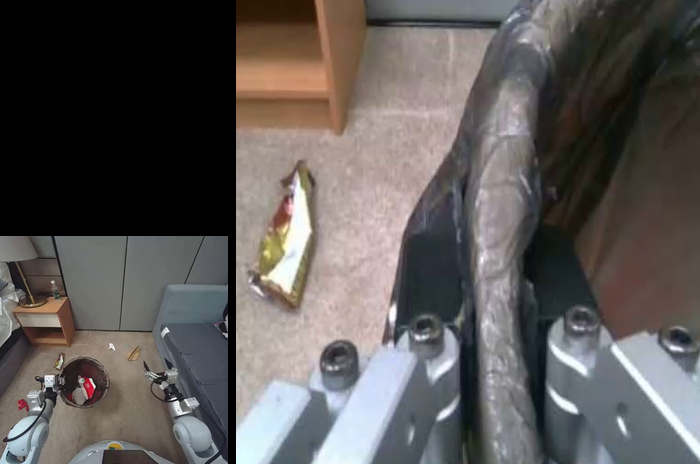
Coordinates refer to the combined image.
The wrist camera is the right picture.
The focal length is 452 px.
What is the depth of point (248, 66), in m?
0.849
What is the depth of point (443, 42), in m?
1.038
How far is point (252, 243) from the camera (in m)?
0.674
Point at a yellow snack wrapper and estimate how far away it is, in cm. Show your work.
Position in the image: (288, 242)
Edge pixels: (273, 294), (312, 178)
Apparent span = √((312 - 273)² + (294 - 178)²) = 122 px
Physical span ≈ 17.8 cm
Depth = focal length · physical span / apparent span = 452 · 17.8 / 122 = 65.9 cm
